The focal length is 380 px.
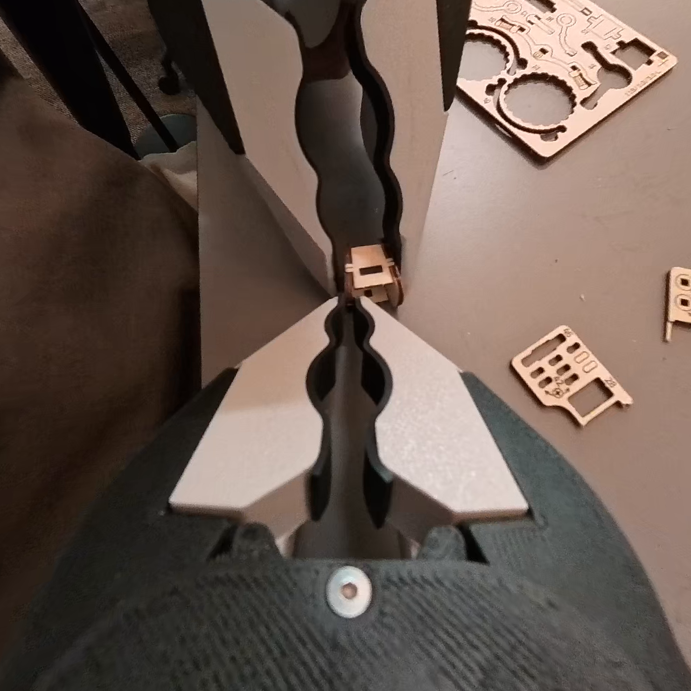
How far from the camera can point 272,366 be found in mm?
97

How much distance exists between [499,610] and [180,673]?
0.128 feet

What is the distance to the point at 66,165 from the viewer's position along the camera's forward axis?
168 mm

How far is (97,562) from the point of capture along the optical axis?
0.06 m

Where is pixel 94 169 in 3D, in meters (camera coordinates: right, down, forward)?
(-0.118, -0.084, 0.176)

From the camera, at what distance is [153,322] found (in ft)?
0.56

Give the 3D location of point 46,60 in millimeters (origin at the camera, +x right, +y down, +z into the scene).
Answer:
(-242, -232, 299)

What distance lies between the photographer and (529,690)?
1.70 inches

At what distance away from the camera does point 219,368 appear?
0.531 ft

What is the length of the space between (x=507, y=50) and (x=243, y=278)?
179 mm

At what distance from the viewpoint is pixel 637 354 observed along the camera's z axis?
0.15 metres

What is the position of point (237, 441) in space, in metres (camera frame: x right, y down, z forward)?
(-0.022, 0.019, 0.077)

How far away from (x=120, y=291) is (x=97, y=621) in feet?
0.47

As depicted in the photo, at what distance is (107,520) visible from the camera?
0.06 meters

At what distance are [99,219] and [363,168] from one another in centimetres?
12.4

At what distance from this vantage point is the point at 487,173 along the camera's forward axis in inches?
6.84
